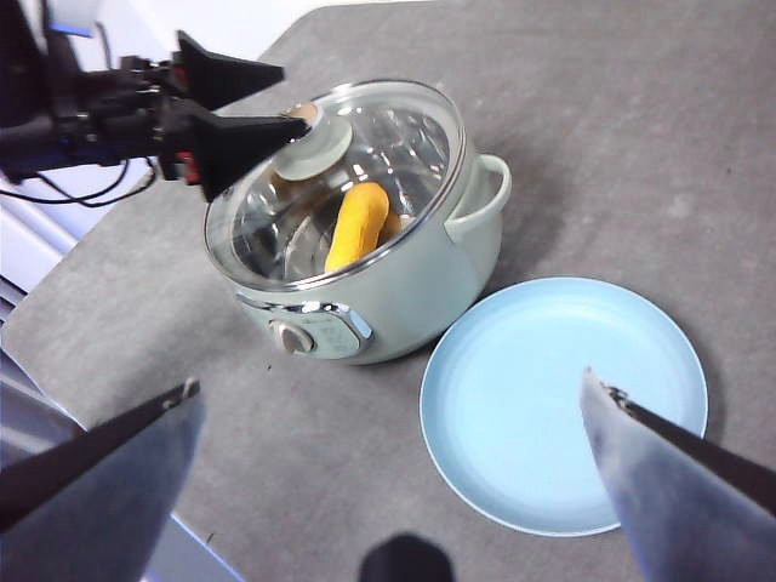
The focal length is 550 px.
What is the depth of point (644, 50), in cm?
60.9
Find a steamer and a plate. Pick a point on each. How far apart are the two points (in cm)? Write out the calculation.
Steamer: pixel (400, 304), depth ≈ 42.0 cm
Plate: pixel (564, 401), depth ≈ 40.9 cm
Difference across the image ≈ 14.2 cm
Depth difference = 42.0 − 40.9 = 1.1 cm
Distance = √(difference across the image² + depth difference²) = √(14.2² + 1.1²) = 14.2 cm
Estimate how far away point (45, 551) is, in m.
0.078
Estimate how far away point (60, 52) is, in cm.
33.7
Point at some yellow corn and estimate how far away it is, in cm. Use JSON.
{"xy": [354, 223], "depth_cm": 49.2}
